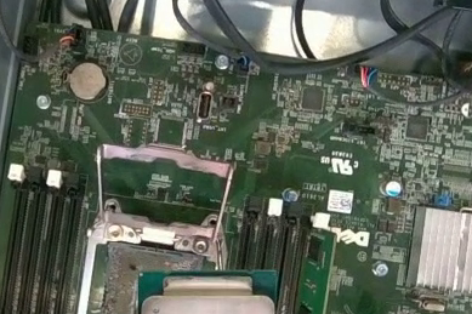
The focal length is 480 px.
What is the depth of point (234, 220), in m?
0.261
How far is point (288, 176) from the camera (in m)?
0.261
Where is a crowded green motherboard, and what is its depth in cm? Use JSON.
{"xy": [340, 184], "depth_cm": 26.0}
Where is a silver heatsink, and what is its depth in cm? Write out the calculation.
Pixel: (458, 247)
Endpoints: (453, 291), (464, 213)
Size in pixels = sqrt((464 - 453)^2 + (291 - 213)^2) = 79 px
Physical size ≈ 4.1 cm
Depth = focal length * physical size / size in pixels = 480 * 4.1 / 79 = 24.9 cm
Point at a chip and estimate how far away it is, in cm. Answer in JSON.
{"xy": [312, 102], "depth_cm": 26.2}
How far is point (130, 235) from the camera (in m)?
0.253
